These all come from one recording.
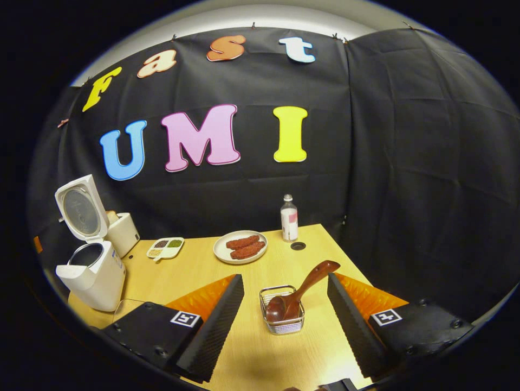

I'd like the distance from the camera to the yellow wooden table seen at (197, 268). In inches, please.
Approximately 20.6 in.
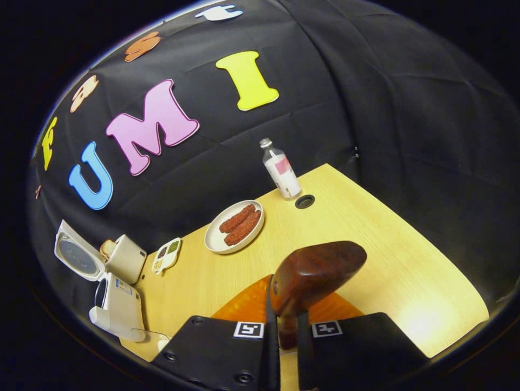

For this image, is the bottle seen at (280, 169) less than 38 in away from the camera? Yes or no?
Yes.
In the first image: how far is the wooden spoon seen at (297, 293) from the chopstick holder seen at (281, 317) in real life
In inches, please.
Close to 2.5 in.
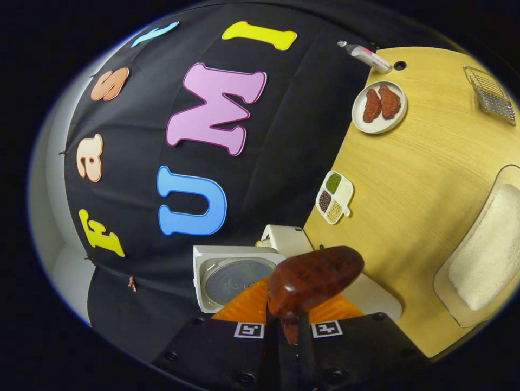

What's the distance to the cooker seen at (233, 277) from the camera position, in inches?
The camera is 14.7 in from the cooker seen at (233, 277).
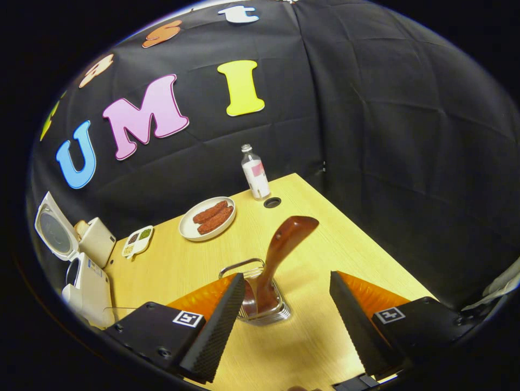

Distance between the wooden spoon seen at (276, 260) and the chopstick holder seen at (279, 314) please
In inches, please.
Around 4.4 in.
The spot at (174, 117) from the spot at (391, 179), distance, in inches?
My estimate is 36.8 in.
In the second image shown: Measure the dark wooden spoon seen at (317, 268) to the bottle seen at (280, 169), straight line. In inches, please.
Roughly 15.8 in in a straight line.
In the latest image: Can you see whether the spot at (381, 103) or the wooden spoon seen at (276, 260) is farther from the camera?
The spot at (381, 103).
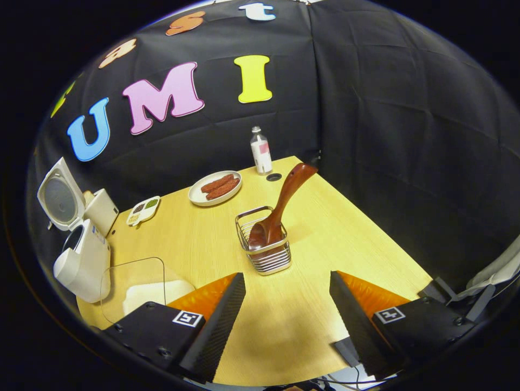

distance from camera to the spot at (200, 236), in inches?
17.1 in or so.
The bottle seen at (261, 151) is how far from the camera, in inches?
Estimated at 23.5 in.
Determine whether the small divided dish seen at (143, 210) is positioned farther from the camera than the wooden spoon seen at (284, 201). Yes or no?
Yes.
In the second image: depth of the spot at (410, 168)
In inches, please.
About 19.2 in from the camera.
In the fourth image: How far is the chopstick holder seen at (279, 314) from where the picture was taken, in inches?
7.3 in from the camera.
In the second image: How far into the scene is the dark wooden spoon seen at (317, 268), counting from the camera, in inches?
Depth: 2.2 in.
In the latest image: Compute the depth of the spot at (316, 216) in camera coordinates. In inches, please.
Looks like 15.9 in.
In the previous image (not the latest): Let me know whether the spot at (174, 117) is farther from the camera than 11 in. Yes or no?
Yes.
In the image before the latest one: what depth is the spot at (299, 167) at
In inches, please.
Around 34.0 in.
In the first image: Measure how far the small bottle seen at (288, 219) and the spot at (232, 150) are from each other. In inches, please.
16.9 in or so.
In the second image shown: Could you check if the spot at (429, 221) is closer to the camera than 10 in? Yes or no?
No.
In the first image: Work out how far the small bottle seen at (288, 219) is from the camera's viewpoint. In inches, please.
It's about 24.4 in away.
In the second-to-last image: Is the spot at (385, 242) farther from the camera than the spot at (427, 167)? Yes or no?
Yes.
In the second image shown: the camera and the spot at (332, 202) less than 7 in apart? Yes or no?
No.
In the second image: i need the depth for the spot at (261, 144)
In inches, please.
I'd say 17.1 in.
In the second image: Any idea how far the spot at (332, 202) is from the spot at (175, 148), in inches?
Close to 23.1 in.
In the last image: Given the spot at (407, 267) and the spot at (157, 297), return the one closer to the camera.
Pretty sure it's the spot at (407, 267).
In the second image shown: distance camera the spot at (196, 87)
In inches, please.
I'd estimate 19.9 in.
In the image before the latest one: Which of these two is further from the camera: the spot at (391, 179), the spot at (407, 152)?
The farther one is the spot at (391, 179).
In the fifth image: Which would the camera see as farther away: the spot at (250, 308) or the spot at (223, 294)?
The spot at (250, 308) is further.
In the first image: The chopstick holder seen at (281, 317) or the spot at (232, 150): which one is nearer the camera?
That would be the chopstick holder seen at (281, 317).
